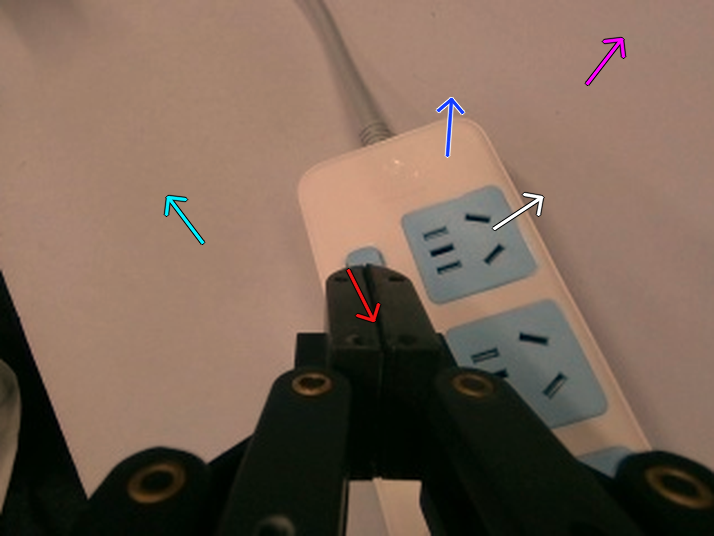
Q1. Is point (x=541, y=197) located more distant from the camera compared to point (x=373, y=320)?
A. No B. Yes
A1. B

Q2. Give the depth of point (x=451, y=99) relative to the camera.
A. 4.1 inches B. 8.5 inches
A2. B

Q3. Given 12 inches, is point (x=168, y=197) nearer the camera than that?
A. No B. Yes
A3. B

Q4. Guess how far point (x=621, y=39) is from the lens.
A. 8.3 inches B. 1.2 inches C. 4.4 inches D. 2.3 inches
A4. A

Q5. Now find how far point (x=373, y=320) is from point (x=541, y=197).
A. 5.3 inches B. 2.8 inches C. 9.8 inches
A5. A

